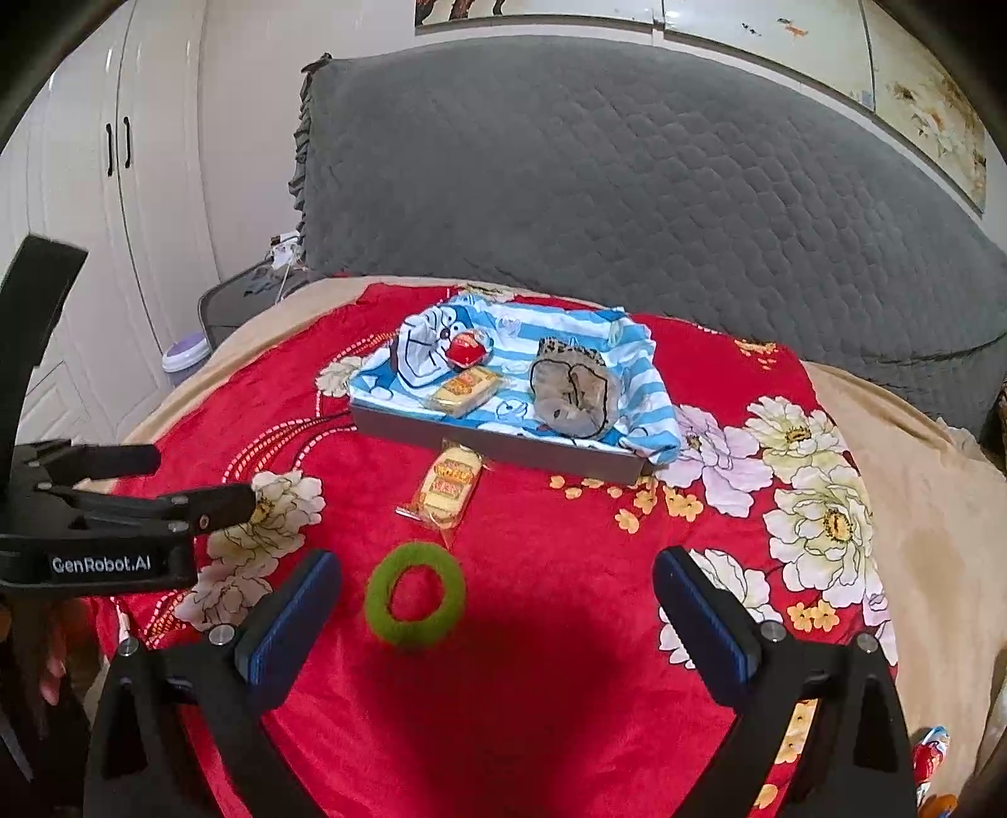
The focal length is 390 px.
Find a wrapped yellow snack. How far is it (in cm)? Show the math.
Pixel: (449, 483)
Edge pixels: (425, 474), (466, 505)
Span in pixels = √((466 - 425)² + (505 - 474)²) = 51 px
Actual span ≈ 4.5 cm
Depth = focal length · actual span / span in pixels = 390 · 4.5 / 51 = 34.4 cm
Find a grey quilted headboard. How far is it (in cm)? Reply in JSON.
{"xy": [630, 189], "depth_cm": 58.1}
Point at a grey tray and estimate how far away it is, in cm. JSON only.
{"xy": [479, 441], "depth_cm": 36.6}
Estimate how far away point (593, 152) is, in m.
0.560
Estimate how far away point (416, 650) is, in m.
0.227
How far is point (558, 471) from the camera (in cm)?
36.2
